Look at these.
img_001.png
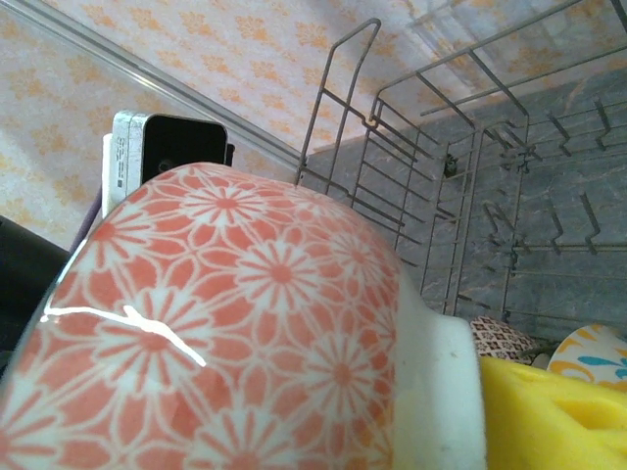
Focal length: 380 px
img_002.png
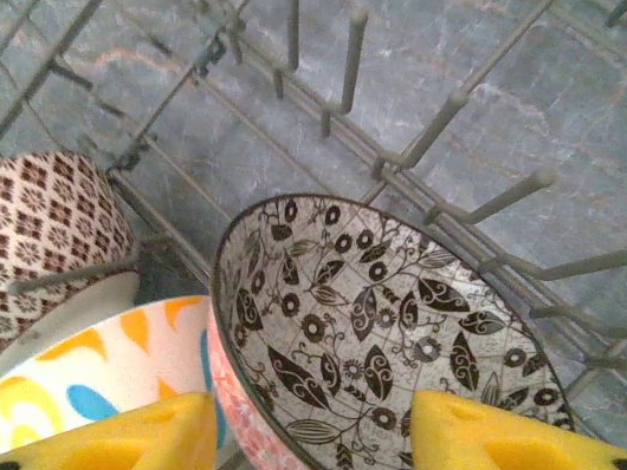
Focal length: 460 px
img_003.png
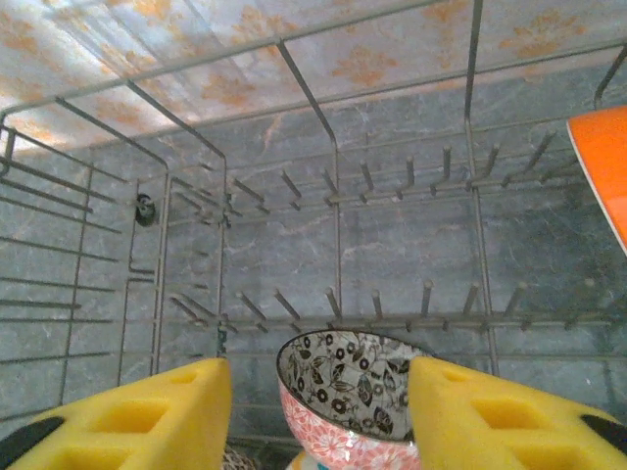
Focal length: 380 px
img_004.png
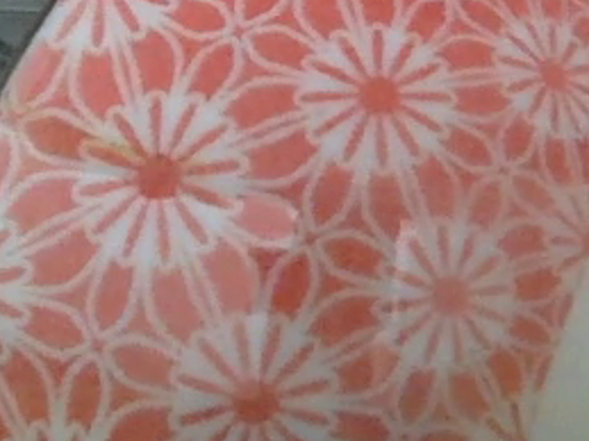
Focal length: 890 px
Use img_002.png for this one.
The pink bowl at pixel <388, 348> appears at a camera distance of nineteen centimetres.
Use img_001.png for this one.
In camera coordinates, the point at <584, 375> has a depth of twenty-three centimetres.
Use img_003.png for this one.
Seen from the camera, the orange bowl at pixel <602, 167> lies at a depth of seventeen centimetres.
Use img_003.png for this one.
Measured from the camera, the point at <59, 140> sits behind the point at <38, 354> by seven centimetres.
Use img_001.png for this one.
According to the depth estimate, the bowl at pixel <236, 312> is six centimetres from the camera.
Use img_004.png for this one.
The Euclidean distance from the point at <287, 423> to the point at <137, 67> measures three centimetres.
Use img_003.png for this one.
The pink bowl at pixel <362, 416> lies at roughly twenty-five centimetres from the camera.
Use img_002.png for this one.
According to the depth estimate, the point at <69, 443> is seven centimetres from the camera.
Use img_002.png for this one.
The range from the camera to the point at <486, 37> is twenty-three centimetres.
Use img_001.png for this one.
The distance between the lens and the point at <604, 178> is thirty-eight centimetres.
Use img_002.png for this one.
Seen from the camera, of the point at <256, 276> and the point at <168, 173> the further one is the point at <168, 173>.
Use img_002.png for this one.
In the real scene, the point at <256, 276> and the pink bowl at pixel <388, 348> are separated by six centimetres, point to point.
